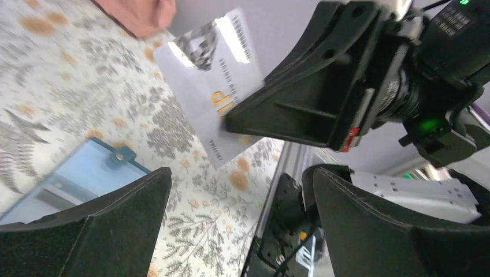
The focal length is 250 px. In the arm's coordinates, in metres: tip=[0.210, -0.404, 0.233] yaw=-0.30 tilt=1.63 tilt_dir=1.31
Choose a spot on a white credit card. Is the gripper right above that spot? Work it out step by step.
White credit card: at (206, 62)
Spot straight below the gripper: (131, 267)
Error right in the image ~ -0.047 m, ignoring height (the point only appears right of the landing spot because of the viewpoint)
Error up in the image ~ 0.033 m
Image right, in the arm's axes = (cos(yaw), sin(yaw)) = (cos(-0.30), sin(-0.30)) = (0.955, -0.296)
Image up, in the arm's axes = (-sin(yaw), cos(yaw)) = (0.296, 0.955)
Move = error right * image right + error up * image up = -0.047 * (0.955, -0.296) + 0.033 * (0.296, 0.955) = (-0.035, 0.045) m
New position = tip + move = (0.210, -0.404) + (-0.035, 0.045) = (0.175, -0.359) m
Length of the move = sqrt((-0.035)**2 + 0.045**2) = 0.057 m
Lined up (within 0.02 m)? 0.057 >= 0.02, so no
